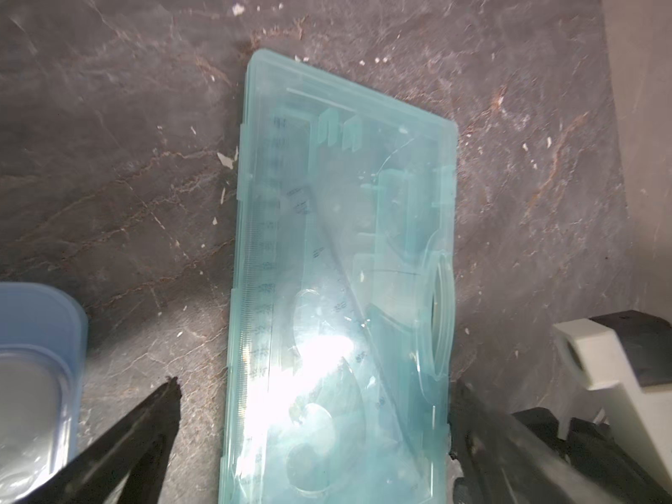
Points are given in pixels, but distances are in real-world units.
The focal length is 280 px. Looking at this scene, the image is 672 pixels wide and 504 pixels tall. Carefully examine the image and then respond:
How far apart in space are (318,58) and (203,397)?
186 millimetres

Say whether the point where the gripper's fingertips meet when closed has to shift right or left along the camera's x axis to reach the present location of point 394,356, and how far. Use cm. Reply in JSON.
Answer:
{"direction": "right", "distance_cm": 4.7}

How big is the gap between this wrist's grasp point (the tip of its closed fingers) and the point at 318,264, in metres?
0.082

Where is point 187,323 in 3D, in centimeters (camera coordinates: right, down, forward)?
(-7.2, 3.2, 13.2)

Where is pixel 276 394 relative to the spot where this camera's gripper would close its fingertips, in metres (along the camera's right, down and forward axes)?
(-0.026, 0.027, 0.061)

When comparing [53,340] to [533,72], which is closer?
[53,340]

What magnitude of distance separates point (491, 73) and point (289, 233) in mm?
230

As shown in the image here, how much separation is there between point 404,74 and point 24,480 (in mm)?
269

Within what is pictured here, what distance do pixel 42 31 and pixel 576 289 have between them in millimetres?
474

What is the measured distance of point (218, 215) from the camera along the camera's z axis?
0.450 ft

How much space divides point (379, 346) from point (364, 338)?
1.5 centimetres

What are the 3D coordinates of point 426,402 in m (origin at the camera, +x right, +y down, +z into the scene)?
(0.067, 0.105, 0.220)

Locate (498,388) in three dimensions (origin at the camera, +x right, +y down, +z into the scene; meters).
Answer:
(0.144, 0.114, 0.268)

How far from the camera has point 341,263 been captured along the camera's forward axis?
6.94 inches

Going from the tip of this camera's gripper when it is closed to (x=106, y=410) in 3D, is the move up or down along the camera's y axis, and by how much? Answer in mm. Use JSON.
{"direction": "down", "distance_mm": 17}

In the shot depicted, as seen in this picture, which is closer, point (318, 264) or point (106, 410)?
point (106, 410)

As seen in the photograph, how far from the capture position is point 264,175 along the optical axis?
149 mm

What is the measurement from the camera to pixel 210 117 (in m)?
0.133

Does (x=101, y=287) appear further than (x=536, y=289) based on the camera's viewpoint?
No

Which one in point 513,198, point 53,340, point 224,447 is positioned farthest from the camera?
point 513,198

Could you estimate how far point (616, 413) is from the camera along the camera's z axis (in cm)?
17.3

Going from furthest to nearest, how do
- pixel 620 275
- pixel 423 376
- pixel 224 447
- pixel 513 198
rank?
pixel 620 275, pixel 513 198, pixel 423 376, pixel 224 447

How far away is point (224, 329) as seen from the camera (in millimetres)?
142

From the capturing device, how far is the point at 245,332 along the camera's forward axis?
14.7 centimetres

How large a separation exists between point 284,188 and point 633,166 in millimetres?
523

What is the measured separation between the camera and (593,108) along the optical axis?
356 mm

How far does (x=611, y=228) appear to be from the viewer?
39.0 centimetres
